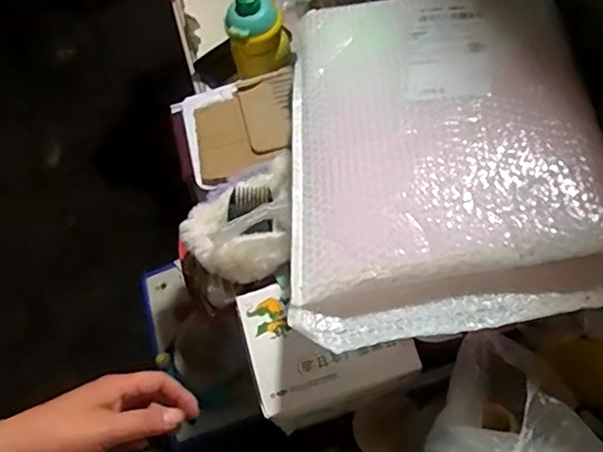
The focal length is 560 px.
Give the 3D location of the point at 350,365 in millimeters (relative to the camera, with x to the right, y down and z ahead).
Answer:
(48, 135, 547)

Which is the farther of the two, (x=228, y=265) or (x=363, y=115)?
(x=228, y=265)

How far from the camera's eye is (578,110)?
1.524 feet

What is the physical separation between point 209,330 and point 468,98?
587 millimetres

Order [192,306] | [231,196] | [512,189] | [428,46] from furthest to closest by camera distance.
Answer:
[192,306]
[231,196]
[428,46]
[512,189]

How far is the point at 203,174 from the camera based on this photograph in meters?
0.669

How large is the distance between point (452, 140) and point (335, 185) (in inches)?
4.12

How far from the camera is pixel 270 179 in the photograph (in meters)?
0.619

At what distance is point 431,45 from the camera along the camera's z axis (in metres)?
0.522

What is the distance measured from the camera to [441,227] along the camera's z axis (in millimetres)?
430

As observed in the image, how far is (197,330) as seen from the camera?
3.018 ft

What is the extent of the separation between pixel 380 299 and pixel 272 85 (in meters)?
0.342

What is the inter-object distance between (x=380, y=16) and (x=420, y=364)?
1.137 ft

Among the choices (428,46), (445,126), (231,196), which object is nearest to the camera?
(445,126)

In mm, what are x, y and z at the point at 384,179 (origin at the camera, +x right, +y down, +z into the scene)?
(69, -39, 465)

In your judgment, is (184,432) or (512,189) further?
(184,432)

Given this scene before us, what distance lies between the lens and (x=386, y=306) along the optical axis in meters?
0.444

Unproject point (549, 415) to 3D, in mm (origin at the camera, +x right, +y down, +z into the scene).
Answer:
(183, 141, 408)

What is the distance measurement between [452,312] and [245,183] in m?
0.289

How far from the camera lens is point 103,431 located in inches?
15.34

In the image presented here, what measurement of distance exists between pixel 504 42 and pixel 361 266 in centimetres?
25.4

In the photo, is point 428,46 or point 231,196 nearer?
point 428,46

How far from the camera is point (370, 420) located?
761mm
